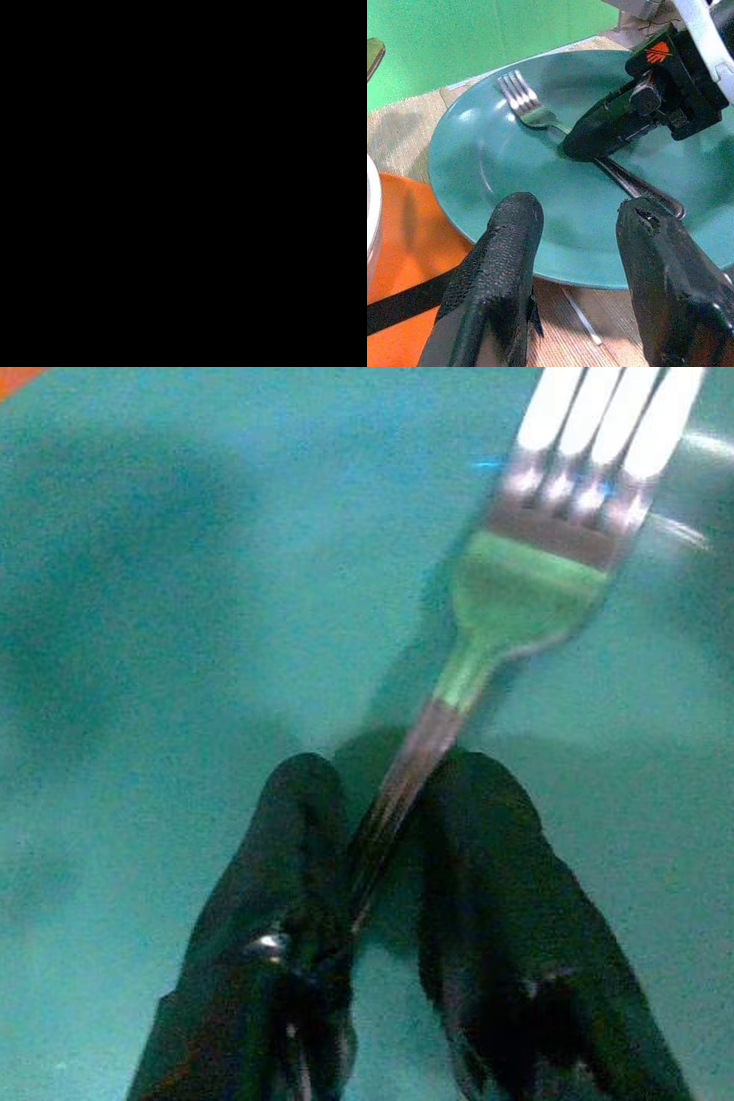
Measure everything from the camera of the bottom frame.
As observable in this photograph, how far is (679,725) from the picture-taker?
9.8 centimetres

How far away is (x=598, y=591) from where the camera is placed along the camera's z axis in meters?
0.096

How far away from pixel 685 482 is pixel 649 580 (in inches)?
0.58

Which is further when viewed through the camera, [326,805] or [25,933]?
[25,933]

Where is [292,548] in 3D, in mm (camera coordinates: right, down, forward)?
(-13, -33, 109)

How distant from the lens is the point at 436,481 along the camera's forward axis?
10.4 cm

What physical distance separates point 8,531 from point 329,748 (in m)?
0.068

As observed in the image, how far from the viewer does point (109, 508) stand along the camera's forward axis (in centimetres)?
10.5

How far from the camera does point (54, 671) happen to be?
0.365 feet

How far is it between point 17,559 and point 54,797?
4.3 centimetres

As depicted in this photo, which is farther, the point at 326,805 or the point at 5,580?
the point at 5,580

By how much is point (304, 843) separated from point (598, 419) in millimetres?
76

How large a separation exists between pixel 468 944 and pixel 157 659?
0.076m

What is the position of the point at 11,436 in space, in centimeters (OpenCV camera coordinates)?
(-6.1, -5.1, 10.2)

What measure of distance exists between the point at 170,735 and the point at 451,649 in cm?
5.2

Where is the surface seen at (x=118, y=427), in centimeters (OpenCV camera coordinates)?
(-4.2, -5.2, 10.2)

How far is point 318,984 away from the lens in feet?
0.214

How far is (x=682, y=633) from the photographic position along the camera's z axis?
9.9cm

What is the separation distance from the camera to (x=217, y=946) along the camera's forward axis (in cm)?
6.5

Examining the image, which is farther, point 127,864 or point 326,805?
point 127,864

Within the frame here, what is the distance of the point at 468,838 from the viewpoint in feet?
0.247
